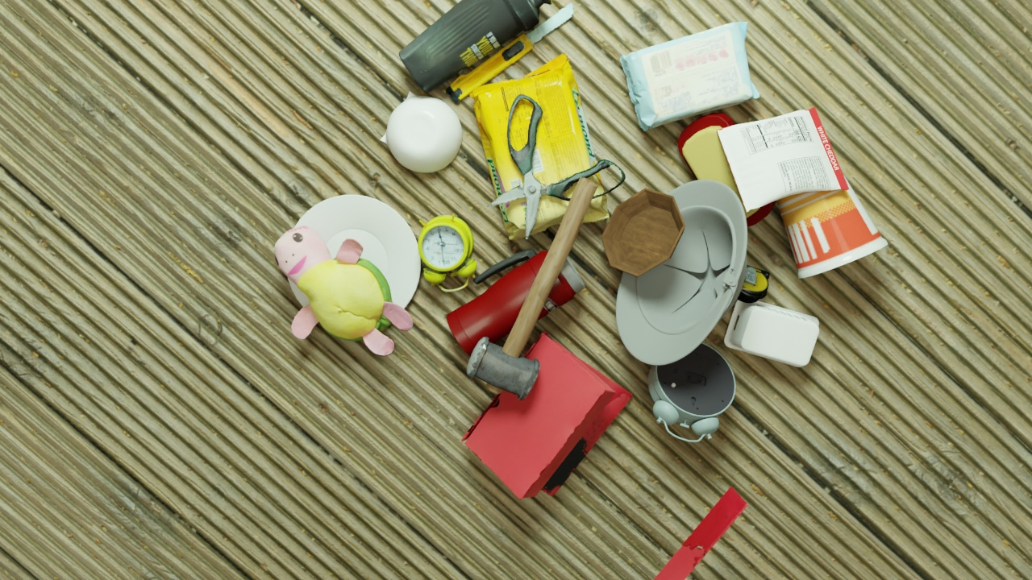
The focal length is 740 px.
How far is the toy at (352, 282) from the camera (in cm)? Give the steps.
Opposite edges: (292, 321), (412, 321)
Physical span: about 17.8 cm
Span in pixels = 412 - 292 = 120 px
Distance = focal length * physical span / span in pixels = 740 * 17.8 / 120 = 109.8 cm
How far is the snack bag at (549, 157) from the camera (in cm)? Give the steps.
Opposite edges: (520, 78), (559, 223)
Physical span: about 22.0 cm
Span in pixels = sqrt((559 - 520)^2 + (223 - 78)^2) = 150 px
Distance = focal length * physical span / span in pixels = 740 * 22.0 / 150 = 108.5 cm
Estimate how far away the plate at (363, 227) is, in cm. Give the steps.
Opposite edges: (308, 209), (416, 290)
Physical span: about 20.8 cm
Span in pixels = sqrt((416 - 308)^2 + (290 - 209)^2) = 135 px
Distance = focal length * physical span / span in pixels = 740 * 20.8 / 135 = 114.0 cm
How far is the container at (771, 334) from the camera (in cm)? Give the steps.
Opposite edges: (729, 320), (815, 344)
Physical span: about 13.3 cm
Span in pixels = sqrt((815 - 729)^2 + (344 - 320)^2) = 89 px
Distance = focal length * physical span / span in pixels = 740 * 13.3 / 89 = 110.6 cm
